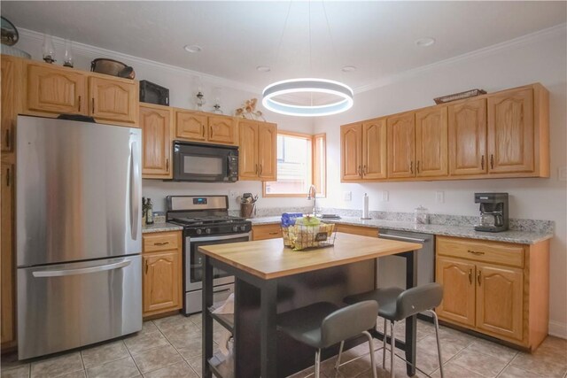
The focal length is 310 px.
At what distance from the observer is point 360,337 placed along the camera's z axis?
231 centimetres

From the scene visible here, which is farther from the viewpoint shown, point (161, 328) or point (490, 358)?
point (161, 328)

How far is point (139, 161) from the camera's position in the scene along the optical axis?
105 inches

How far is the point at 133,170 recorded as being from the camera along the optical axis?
8.63 feet

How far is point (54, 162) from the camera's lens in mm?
2293

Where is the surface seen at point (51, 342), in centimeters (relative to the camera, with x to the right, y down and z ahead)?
(-171, 113, 229)

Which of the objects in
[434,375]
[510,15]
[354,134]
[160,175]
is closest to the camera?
[434,375]

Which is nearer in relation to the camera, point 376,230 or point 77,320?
point 77,320

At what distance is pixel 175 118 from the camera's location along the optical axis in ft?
11.0

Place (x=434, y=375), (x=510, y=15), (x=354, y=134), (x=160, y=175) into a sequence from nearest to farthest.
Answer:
1. (x=434, y=375)
2. (x=510, y=15)
3. (x=160, y=175)
4. (x=354, y=134)

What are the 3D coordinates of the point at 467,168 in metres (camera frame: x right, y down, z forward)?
(1.74, -0.19, 2.93)

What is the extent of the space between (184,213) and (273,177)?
1236 mm

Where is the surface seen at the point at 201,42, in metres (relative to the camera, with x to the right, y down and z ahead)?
(-0.80, -1.42, 3.01)

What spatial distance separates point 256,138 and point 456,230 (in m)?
2.48

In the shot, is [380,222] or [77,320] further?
[380,222]

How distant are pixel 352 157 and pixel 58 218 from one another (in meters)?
3.15

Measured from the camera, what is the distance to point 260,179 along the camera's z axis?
4.04 metres

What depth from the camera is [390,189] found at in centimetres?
396

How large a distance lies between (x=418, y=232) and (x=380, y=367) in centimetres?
129

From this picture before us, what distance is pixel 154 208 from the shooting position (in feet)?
11.5

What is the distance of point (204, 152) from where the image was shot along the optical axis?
138 inches

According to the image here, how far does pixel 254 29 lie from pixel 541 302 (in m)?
3.37

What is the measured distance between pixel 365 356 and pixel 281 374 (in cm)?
71
